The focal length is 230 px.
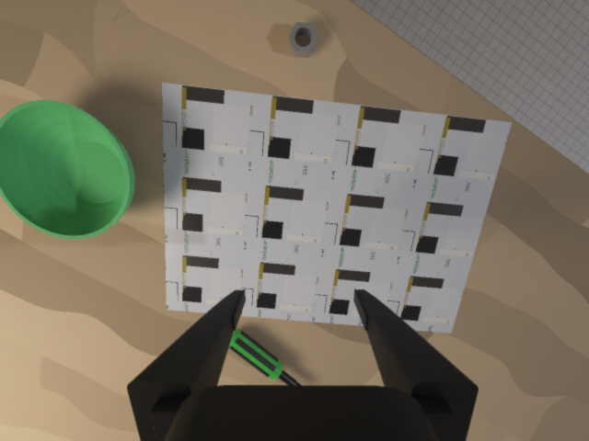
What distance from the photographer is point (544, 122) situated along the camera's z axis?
1047 millimetres

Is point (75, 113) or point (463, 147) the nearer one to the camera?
point (75, 113)

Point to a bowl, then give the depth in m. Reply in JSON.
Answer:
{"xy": [63, 170], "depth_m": 0.203}

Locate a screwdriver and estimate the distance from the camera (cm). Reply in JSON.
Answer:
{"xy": [259, 357], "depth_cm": 23.0}

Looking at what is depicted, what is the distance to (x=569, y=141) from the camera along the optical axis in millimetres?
1066

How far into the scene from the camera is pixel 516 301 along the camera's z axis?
240 millimetres

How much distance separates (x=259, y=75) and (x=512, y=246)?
0.282m

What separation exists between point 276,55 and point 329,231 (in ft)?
0.509

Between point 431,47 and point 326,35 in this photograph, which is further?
point 431,47

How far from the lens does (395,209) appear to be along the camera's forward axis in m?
0.217

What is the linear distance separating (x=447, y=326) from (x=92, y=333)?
0.370 meters

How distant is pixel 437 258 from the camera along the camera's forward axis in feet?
0.750

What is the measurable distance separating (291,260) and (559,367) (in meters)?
0.322

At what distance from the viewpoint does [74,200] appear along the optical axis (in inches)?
8.09

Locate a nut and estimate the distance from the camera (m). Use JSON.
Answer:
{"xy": [306, 31], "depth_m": 0.180}

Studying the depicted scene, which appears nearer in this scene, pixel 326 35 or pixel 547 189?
pixel 326 35

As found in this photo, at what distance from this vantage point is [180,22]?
7.19 inches

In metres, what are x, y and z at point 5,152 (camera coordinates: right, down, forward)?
(-0.217, -0.051, 0.176)

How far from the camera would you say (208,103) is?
0.196 meters

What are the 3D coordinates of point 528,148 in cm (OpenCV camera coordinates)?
(20.6, -6.4, 20.7)
